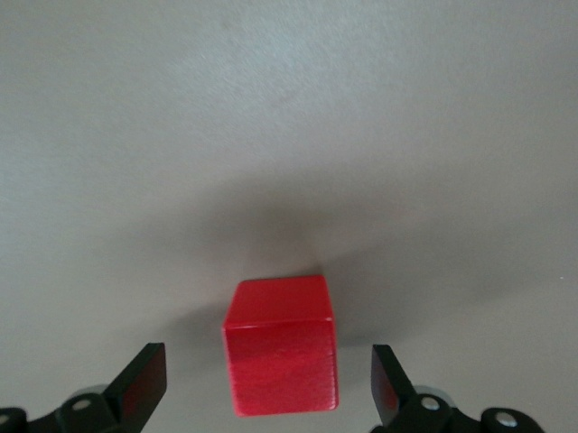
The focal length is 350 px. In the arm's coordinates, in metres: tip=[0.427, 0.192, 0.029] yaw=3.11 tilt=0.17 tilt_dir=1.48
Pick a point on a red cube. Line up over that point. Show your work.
Red cube: at (281, 357)
Spot straight below the gripper: (269, 352)
Offset right in the picture ~ 0.008 m
Offset up in the picture ~ 0.015 m
Picture right, in the arm's axes = (cos(yaw), sin(yaw)) = (cos(3.11), sin(3.11)) = (-1.000, 0.032)
Picture up, in the arm's axes = (-sin(yaw), cos(yaw)) = (-0.032, -1.000)
Move = offset right * picture right + offset up * picture up = 0.008 * (-1.000, 0.032) + 0.015 * (-0.032, -1.000) = (-0.008, -0.015) m
New position = tip + move = (0.427, 0.192) + (-0.008, -0.015) = (0.419, 0.177) m
Distance to move = sqrt((-0.008)**2 + (-0.015)**2) = 0.017 m
Lined up to begin with (within 0.02 m)? 0.017 < 0.02, so yes
